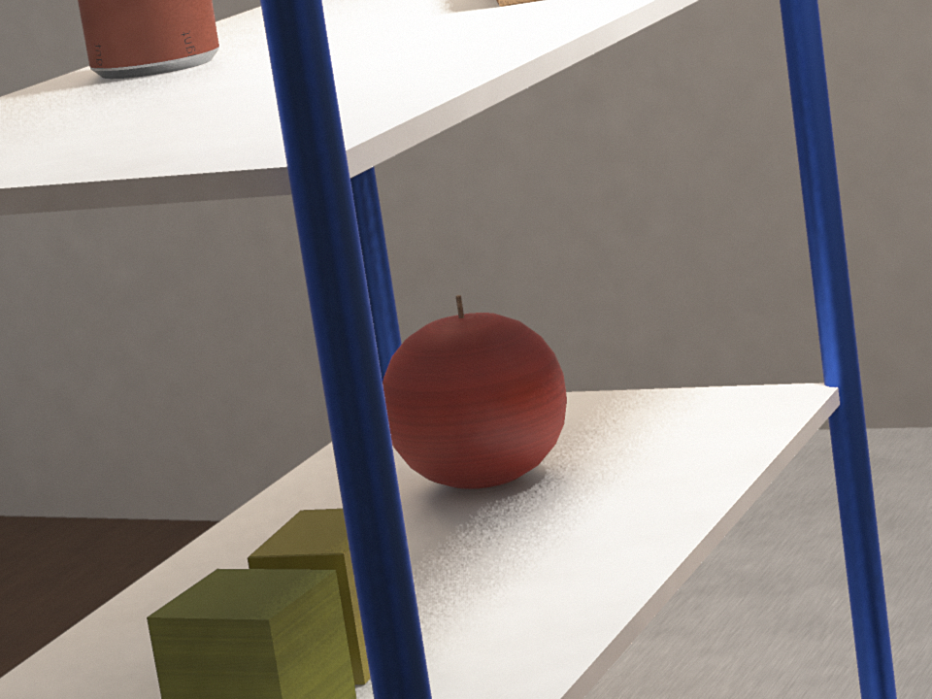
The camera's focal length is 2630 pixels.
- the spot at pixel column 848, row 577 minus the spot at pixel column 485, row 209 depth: -3.23 m
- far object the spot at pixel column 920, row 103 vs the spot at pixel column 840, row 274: the spot at pixel column 920, row 103
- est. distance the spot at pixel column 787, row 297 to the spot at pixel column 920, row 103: 0.40 m
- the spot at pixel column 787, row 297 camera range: 4.31 m
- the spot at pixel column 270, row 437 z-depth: 4.88 m
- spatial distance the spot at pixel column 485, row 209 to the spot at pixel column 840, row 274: 3.28 m
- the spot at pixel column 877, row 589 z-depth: 1.29 m
